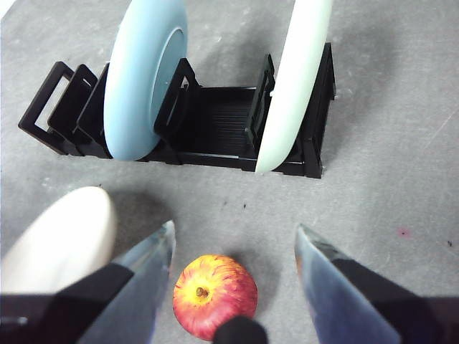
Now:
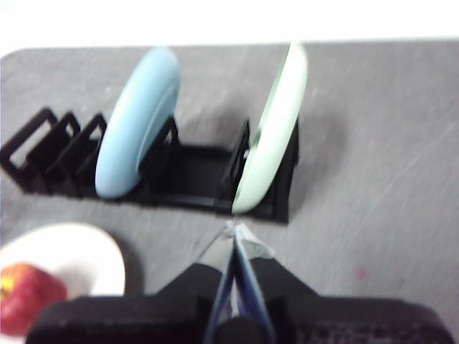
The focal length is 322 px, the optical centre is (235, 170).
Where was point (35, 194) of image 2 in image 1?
[69, 154]
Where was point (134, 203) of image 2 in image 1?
[160, 161]
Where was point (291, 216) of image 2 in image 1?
[325, 166]
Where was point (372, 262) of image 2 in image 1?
[417, 218]
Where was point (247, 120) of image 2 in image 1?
[268, 55]
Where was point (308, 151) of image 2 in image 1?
[347, 81]
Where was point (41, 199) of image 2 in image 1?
[76, 158]
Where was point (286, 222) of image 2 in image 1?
[318, 175]
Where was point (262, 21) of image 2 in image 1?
out of view
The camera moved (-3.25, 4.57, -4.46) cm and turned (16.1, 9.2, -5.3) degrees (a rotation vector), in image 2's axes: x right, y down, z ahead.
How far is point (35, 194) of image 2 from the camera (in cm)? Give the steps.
In image 1: (69, 154)
Lens distortion: small
Without the rotation = (69, 154) rotated by (-16.1, -9.2, 5.3) degrees = (-9, 229)
Shift in x = -9 - 35 = -44 px
Pixels from centre = -9 - 235 = -244 px
Depth = (focal length * move right - pixels from centre * move ahead) / shift = (322 * (-3.25) - (-244) * (-4.46)) / (-44) = (-1046.5 - 1088.24) / (-44) = -2134.74 / (-44) = 48.5 cm
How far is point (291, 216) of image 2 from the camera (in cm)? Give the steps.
In image 1: (325, 166)
Lens distortion: small
Without the rotation = (325, 166) rotated by (-16.1, -9.2, 5.3) degrees = (269, 264)
Shift in y = 264 - 216 = 48 px
Pixels from centre = 264 - 170 = 94 px
Depth = (focal length * move down - pixels from centre * move ahead) / shift = (322 * 4.57 - 94 * (-4.46)) / 48 = (1471.54 - (-419.24)) / 48 = 1890.78 / 48 = 39.4 cm
